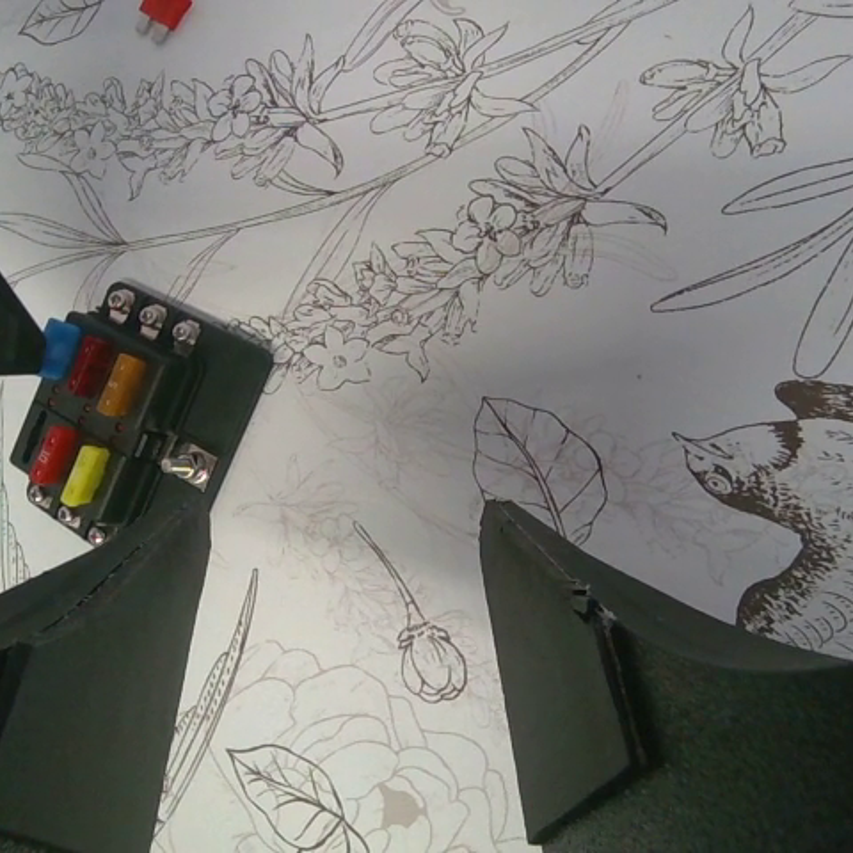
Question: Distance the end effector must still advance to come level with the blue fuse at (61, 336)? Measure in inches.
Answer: 3 in more.

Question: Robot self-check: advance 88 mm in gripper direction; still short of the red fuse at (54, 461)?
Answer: No.

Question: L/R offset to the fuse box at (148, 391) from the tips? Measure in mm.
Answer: From here, 57 mm left.

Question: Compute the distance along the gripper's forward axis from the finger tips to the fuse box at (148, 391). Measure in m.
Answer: Around 0.06 m to go.

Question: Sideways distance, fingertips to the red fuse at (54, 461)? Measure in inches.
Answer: Something like 4 in left.

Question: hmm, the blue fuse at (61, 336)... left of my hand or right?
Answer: The answer is left.

